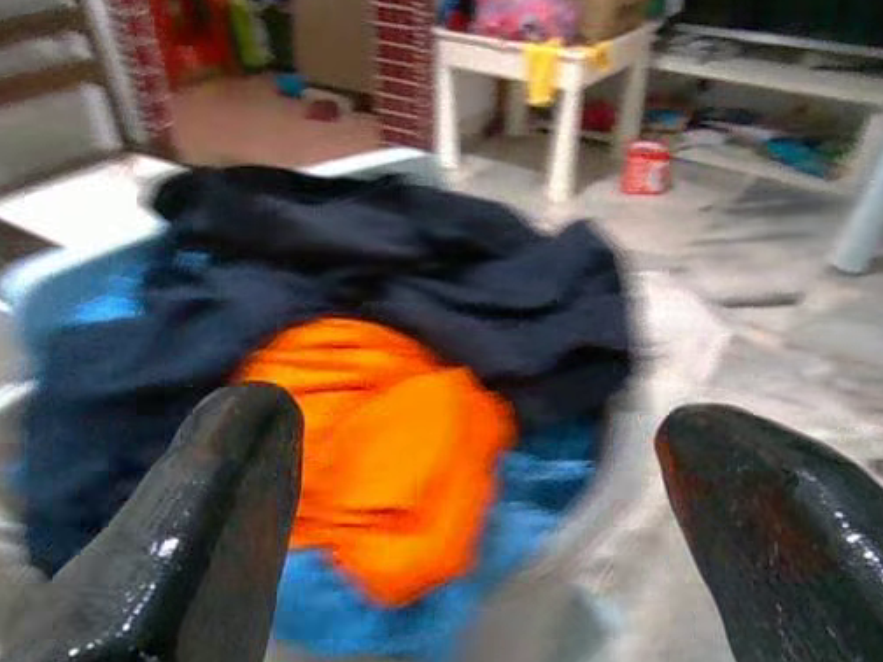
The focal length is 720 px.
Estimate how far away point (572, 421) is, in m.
0.454
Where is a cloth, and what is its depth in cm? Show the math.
Pixel: (517, 303)
Endpoints: (32, 397), (595, 232)
Span in pixels = √((595 − 32)² + (397 − 232)²) = 587 px
Actual span ≈ 34.6 cm
Distance from the camera = focal length × actual span ÷ span in pixels = 720 × 34.6 ÷ 587 = 42.4 cm
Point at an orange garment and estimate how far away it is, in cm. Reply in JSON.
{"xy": [407, 435], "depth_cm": 35.3}
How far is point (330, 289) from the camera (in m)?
0.441
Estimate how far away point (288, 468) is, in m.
0.093
